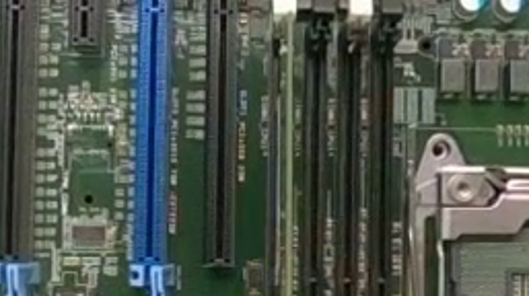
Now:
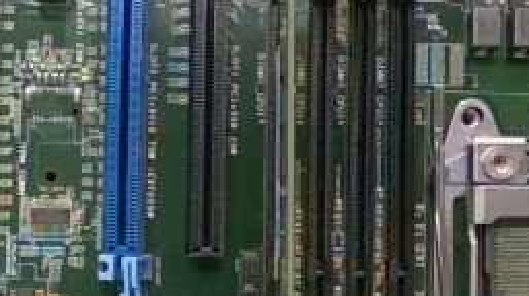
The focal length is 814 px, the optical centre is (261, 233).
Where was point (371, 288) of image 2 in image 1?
[356, 293]
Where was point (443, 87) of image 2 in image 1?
[416, 124]
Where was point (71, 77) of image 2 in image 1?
[105, 116]
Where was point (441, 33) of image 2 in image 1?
[415, 79]
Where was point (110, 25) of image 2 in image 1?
[138, 74]
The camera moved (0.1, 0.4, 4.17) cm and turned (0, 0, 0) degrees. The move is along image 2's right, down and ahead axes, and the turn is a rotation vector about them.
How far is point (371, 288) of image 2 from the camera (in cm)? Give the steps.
Same point in image 1: (356, 293)
Lens distortion: small
Without the rotation = (356, 293) rotated by (0, 0, 0) degrees = (356, 293)
Shift in x = 356 - 371 = -15 px
Pixels from centre = 356 - 261 = 95 px
Depth = (focal length * move right - pixels from centre * move ahead) / shift = (814 * 0.1 - 95 * 4.17) / (-15) = (81.4 - 396.15) / (-15) = -314.75 / (-15) = 21.0 cm
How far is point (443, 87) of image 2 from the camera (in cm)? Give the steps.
Same point in image 1: (416, 124)
Lens distortion: small
Without the rotation = (416, 124) rotated by (0, 0, 0) degrees = (416, 124)
Shift in y = 124 - 87 = 37 px
Pixels from centre = 124 - 233 = -109 px
Depth = (focal length * move down - pixels from centre * move ahead) / shift = (814 * 0.4 - (-109) * 4.17) / 37 = (325.6 - (-454.53)) / 37 = 780.13 / 37 = 21.1 cm
